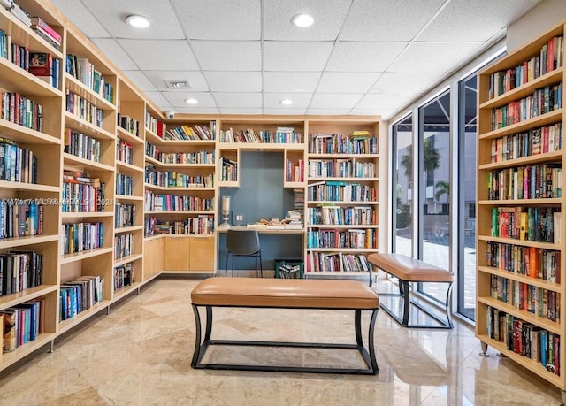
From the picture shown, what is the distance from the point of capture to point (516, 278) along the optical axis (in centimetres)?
222

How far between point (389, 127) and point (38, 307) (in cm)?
513

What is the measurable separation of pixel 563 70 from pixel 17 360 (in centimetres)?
373

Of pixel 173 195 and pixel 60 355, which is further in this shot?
pixel 173 195

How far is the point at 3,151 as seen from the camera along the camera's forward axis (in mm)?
2139

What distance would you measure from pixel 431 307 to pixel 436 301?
0.51ft

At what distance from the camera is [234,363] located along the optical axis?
7.77 feet

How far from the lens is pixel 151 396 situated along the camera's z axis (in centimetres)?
194

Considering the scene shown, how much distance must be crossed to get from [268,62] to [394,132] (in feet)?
9.66

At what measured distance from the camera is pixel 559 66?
1.94 metres

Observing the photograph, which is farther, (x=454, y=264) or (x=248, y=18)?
(x=454, y=264)

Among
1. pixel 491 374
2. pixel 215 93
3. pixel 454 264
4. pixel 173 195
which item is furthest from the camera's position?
pixel 173 195

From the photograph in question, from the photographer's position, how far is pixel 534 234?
7.11ft

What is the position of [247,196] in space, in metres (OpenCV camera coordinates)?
(-0.61, -0.10, 5.53)

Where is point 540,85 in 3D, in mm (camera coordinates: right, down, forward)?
(1658, -756, 2100)

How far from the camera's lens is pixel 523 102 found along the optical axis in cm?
229

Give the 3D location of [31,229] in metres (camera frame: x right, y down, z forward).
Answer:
(-1.86, 0.20, 2.41)

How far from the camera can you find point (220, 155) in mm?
5449

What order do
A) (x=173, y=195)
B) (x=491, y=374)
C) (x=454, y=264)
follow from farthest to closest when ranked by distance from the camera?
(x=173, y=195)
(x=454, y=264)
(x=491, y=374)

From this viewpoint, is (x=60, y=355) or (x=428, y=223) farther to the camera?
(x=428, y=223)

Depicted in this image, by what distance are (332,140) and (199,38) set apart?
2874 millimetres

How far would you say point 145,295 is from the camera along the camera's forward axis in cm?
422

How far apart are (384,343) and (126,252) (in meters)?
3.07
